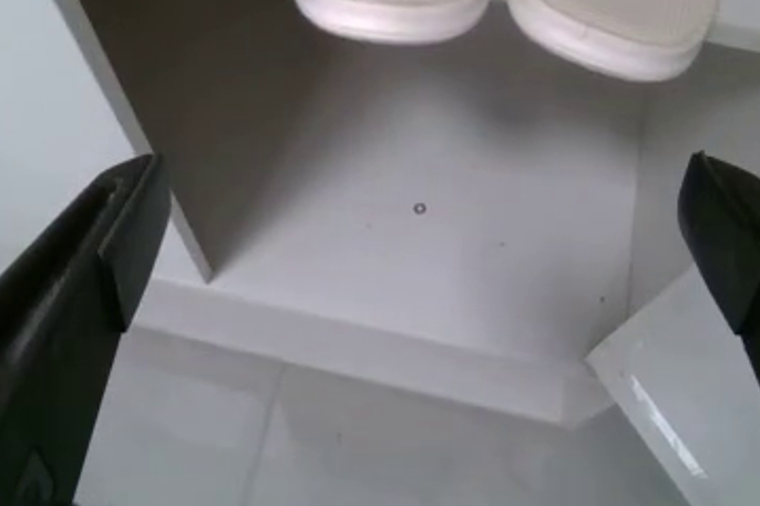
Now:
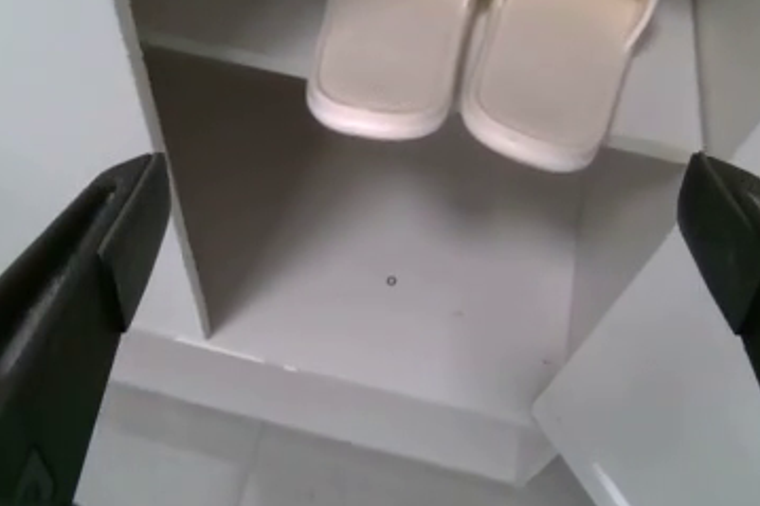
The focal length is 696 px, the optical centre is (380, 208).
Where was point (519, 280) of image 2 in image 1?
[571, 203]
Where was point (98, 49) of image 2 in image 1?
out of view
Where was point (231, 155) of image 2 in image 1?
[229, 63]
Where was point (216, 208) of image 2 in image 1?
[214, 127]
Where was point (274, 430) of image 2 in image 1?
[295, 368]
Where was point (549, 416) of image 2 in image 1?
[610, 368]
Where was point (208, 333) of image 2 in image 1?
[208, 277]
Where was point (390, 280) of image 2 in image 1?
[418, 208]
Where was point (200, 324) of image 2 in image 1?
[197, 270]
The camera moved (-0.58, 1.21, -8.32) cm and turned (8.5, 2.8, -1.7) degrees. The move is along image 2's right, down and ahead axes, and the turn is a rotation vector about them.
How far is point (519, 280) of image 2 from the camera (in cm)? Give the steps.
In image 1: (571, 203)
Lens distortion: small
Without the rotation = (571, 203) rotated by (-8.5, -2.8, 1.7) degrees = (535, 312)
Disparity in y = 312 − 280 = 32 px
Pixels from centre = 312 − 208 = 104 px
Depth = (focal length × move down − pixels from centre × move ahead) ÷ disparity = (696 × 1.21 − 104 × (-8.32)) ÷ 32 = (842.16 − (-865.28)) ÷ 32 = 1707.44 ÷ 32 = 53.4 cm
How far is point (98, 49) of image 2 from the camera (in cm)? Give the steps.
In image 1: out of view, so can't triangulate
Depth by eye ≈ 29.5 cm
